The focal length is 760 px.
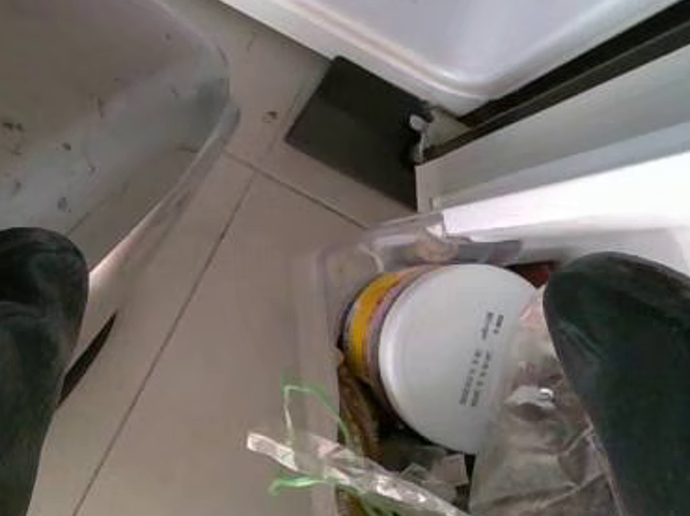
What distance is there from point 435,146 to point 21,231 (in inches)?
15.90

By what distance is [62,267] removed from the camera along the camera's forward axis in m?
0.086

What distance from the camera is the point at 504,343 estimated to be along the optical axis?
1.090ft

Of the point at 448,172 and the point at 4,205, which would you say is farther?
the point at 448,172

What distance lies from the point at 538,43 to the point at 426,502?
0.242 meters

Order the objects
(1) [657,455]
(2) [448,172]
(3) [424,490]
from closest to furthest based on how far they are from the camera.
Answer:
(1) [657,455]
(3) [424,490]
(2) [448,172]

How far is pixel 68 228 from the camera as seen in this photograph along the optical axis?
0.110m

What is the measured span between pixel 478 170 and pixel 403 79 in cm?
9.9

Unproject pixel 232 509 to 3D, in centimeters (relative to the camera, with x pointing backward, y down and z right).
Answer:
(-49.0, 16.1, -7.3)

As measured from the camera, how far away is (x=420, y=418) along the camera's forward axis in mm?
334

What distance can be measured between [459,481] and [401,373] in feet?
0.164

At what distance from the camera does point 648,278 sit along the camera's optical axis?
0.289 feet

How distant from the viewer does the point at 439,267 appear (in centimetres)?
34.7

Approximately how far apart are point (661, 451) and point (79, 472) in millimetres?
461

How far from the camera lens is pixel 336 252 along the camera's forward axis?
464 mm

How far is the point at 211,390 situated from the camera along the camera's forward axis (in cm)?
48.9

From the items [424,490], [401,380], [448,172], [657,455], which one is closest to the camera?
[657,455]

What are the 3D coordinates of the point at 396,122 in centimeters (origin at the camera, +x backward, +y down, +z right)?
(-48.1, -8.7, 3.3)

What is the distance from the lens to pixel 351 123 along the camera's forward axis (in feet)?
1.585

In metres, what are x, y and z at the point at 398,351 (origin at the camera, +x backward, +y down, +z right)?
(-0.336, 0.041, 0.023)

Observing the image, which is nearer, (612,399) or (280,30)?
(612,399)

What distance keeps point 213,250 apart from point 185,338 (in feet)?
0.196

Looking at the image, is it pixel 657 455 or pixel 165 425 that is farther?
pixel 165 425
